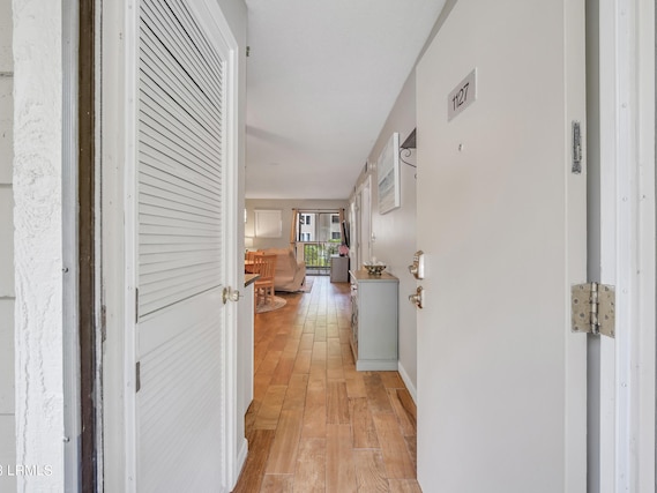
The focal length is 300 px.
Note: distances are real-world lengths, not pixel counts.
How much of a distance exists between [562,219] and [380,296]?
2110 millimetres

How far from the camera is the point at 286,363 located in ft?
8.95

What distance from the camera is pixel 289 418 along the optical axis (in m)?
1.87

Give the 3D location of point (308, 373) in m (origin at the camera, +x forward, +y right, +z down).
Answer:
(2.52, -0.17, 1.09)

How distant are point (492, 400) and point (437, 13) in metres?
1.81

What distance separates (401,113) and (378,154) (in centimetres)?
122

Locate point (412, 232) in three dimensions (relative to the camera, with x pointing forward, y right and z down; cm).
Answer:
(220, 63, -10)

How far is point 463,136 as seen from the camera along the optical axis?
3.09 feet

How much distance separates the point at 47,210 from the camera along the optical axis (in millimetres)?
460

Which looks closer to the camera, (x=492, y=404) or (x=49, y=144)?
(x=49, y=144)

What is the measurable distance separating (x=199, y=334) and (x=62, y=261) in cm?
63

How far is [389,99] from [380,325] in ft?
6.53

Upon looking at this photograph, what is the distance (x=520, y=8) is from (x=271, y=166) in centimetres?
460

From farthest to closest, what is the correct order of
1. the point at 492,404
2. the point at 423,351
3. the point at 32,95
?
the point at 423,351 → the point at 492,404 → the point at 32,95

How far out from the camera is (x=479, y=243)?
858 millimetres

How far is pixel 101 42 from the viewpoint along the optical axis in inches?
20.4

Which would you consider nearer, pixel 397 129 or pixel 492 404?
pixel 492 404

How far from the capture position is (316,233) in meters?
9.60

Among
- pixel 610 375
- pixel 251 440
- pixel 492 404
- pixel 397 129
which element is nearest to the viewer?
pixel 610 375

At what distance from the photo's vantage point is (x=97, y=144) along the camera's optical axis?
1.69 feet

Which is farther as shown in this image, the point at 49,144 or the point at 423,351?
the point at 423,351

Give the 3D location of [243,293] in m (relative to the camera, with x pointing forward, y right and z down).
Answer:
(1.63, -0.47, 0.26)

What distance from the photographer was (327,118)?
9.86 feet
